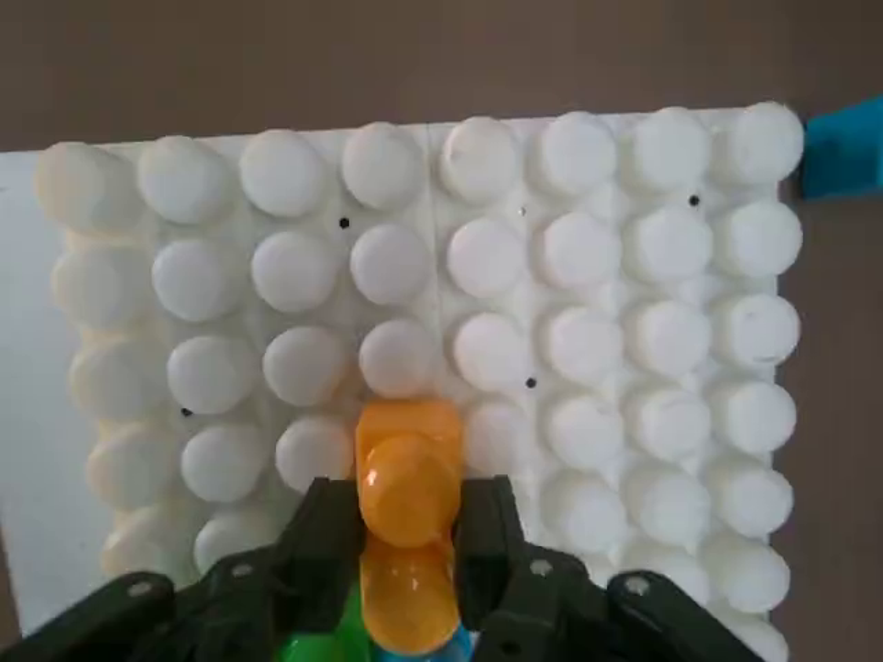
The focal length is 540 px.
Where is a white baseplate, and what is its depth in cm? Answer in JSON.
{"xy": [628, 359], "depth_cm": 19.0}
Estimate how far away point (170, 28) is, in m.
0.19
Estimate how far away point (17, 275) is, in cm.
18.8
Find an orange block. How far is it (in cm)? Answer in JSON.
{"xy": [409, 531], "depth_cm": 12.6}
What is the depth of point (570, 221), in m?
0.17
